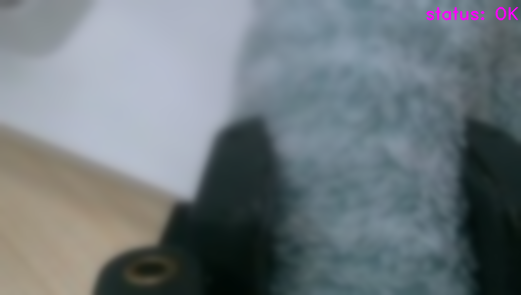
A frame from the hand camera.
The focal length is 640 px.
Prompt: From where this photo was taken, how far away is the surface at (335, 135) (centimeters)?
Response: 8 centimeters.

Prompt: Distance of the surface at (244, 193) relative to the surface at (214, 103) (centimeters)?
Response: 9 centimeters.

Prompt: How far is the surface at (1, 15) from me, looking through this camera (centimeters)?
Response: 17 centimeters.

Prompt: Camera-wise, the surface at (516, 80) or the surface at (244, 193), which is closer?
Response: The surface at (244, 193).

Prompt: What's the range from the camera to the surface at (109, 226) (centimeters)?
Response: 16 centimeters.

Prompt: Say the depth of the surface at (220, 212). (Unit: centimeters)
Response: 7 centimeters.

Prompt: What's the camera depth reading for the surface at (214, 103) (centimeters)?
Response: 16 centimeters.

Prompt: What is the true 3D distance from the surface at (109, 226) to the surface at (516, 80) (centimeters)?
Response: 10 centimeters.

